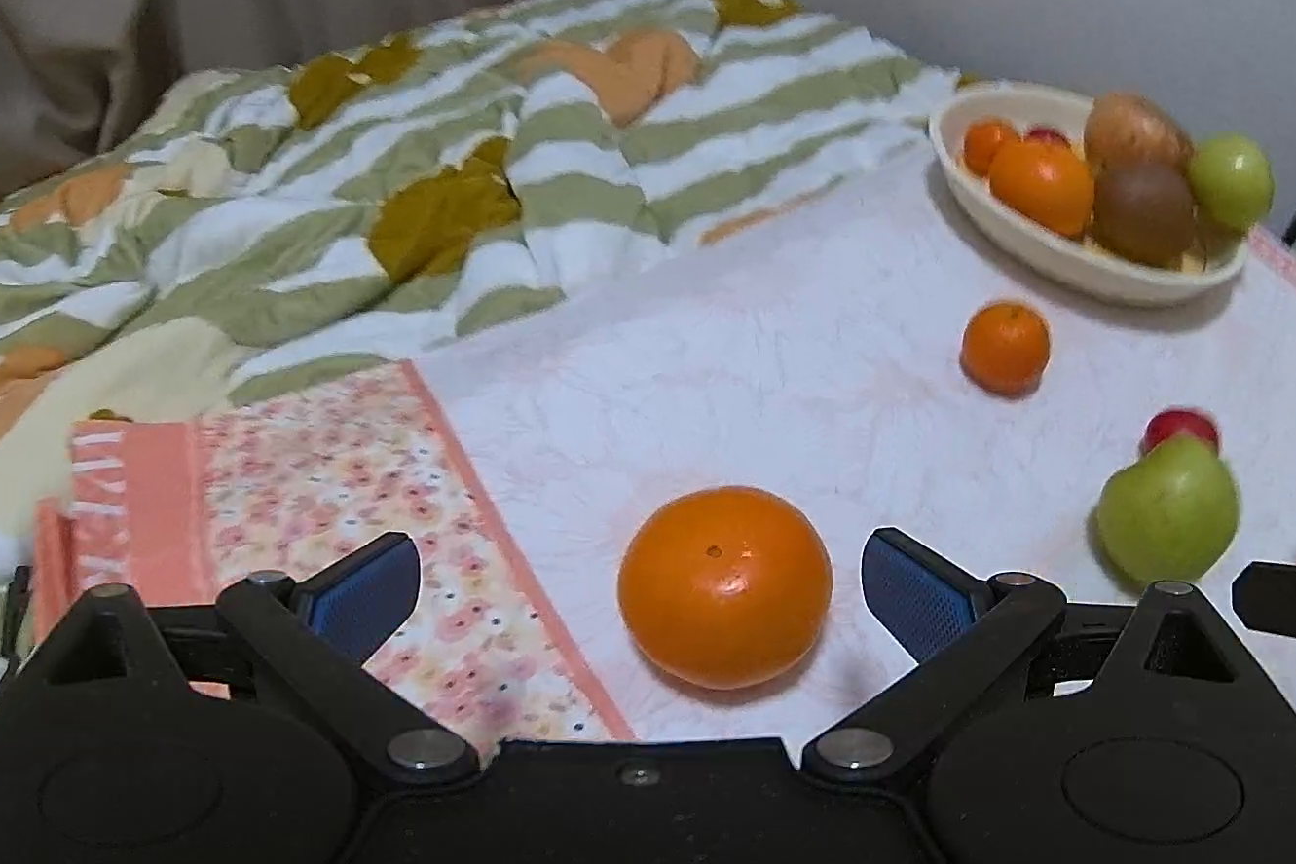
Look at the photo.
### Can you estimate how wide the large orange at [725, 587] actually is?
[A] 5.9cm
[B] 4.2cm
A

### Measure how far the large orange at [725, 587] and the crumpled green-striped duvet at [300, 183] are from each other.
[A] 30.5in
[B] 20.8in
A

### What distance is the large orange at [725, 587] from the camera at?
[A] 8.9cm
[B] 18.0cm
B

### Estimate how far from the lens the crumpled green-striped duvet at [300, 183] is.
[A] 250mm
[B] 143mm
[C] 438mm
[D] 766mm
D

